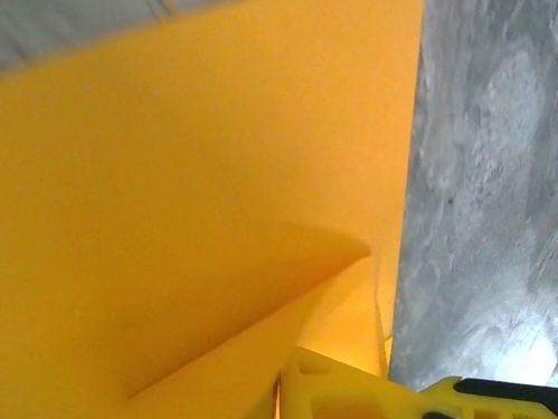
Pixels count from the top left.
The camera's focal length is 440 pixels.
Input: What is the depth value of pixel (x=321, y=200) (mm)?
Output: Approximately 82 millimetres.
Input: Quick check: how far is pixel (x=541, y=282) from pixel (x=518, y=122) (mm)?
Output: About 181 millimetres apart.
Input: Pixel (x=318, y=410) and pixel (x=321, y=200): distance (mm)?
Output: Around 36 millimetres.
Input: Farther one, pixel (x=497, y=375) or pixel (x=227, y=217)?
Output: It would be pixel (x=497, y=375).
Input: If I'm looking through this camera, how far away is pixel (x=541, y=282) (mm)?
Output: About 276 millimetres from the camera.
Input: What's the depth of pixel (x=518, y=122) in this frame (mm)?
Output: Around 136 millimetres.
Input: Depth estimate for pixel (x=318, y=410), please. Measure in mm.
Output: It's about 71 millimetres away.
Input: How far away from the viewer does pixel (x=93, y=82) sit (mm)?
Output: It's 46 millimetres away.
